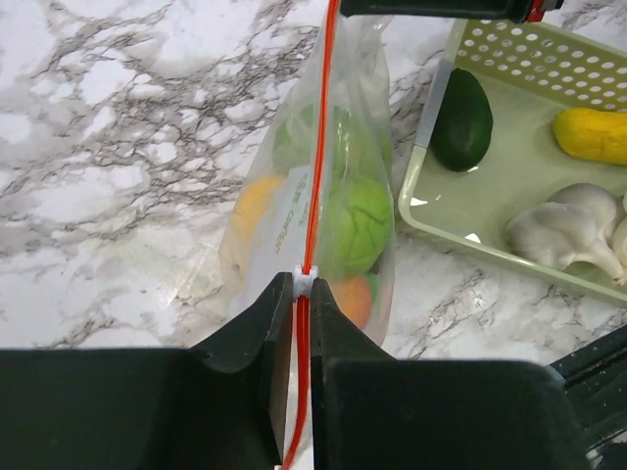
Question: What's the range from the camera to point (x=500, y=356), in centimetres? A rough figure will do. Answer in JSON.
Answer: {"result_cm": 39}

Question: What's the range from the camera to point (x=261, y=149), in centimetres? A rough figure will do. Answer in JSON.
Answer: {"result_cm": 38}

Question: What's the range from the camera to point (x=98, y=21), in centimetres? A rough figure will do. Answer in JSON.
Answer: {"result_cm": 39}

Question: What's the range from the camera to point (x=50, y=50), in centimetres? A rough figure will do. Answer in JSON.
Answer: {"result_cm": 39}

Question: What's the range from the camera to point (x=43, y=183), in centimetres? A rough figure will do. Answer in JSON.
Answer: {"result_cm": 38}

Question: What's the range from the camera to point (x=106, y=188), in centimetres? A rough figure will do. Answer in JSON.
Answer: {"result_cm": 38}

